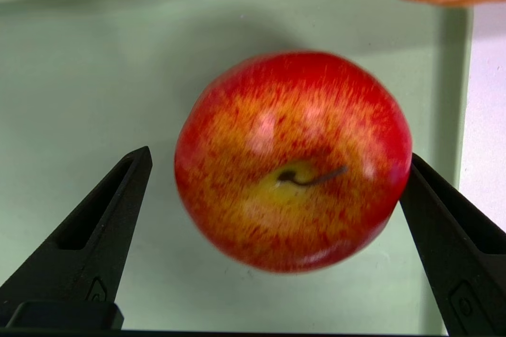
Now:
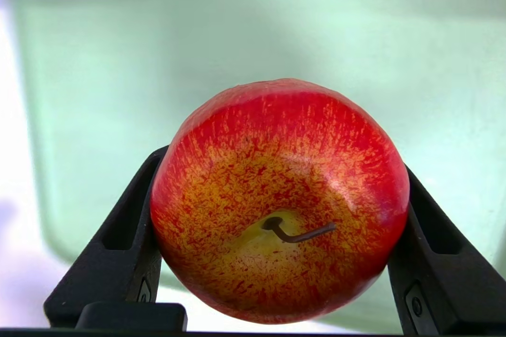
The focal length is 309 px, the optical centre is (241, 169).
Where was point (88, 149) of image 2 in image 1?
out of view
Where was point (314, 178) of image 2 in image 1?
moved
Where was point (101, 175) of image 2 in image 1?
out of view
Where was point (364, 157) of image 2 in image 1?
moved
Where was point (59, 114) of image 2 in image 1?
out of view
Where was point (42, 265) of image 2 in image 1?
out of view
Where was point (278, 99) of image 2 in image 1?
moved
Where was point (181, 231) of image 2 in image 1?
on the gripper
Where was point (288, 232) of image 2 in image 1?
moved
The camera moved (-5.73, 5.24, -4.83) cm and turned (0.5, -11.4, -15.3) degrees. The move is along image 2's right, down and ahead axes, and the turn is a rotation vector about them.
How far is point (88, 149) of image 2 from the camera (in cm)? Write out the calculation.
In image 1: out of view, so can't triangulate
Depth ≈ 26.7 cm
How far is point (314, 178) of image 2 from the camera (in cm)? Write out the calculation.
In image 1: it moved, so can't triangulate
Depth ≈ 7.3 cm
